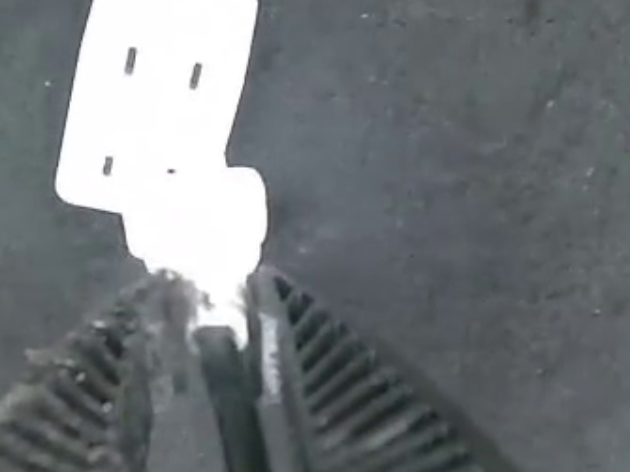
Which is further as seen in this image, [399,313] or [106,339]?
[399,313]

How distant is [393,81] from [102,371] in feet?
0.313

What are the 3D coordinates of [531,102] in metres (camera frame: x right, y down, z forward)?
(0.046, -0.029, 0.184)

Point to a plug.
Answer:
[213, 219]

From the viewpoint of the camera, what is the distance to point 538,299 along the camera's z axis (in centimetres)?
21.0

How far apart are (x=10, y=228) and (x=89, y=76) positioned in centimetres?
3.9

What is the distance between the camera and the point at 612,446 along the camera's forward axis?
0.237m

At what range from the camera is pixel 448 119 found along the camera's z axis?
0.600 ft

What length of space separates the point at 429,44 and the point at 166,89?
2.14 inches

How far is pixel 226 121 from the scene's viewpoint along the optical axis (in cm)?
17.4

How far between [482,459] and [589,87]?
4.50 inches

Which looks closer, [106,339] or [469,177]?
[106,339]

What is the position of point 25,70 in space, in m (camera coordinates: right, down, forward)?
(-0.057, -0.032, 0.164)

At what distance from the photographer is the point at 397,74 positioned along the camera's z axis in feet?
0.578

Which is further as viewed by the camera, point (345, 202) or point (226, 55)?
point (345, 202)

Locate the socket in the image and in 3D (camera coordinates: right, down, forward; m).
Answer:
(157, 76), at (-0.031, -0.031, 0.165)

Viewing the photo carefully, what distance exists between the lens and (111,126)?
17.0cm

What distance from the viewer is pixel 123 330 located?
114mm

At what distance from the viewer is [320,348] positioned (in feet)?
0.365
